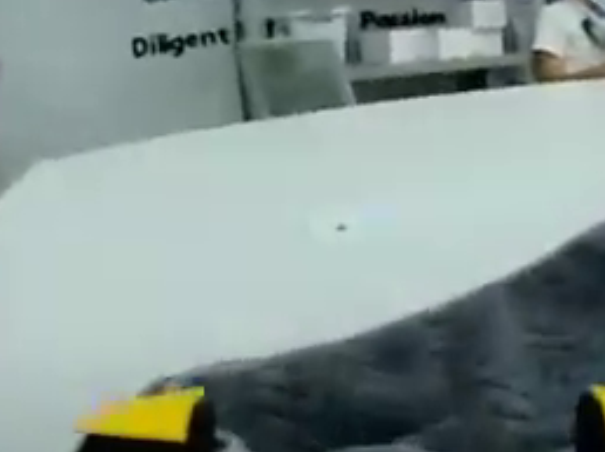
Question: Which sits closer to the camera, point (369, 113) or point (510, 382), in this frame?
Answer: Point (510, 382).

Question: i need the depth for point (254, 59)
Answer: About 62.1 in.

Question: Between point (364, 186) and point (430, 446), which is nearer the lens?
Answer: Point (430, 446).

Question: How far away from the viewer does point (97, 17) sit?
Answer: About 86.4 in.

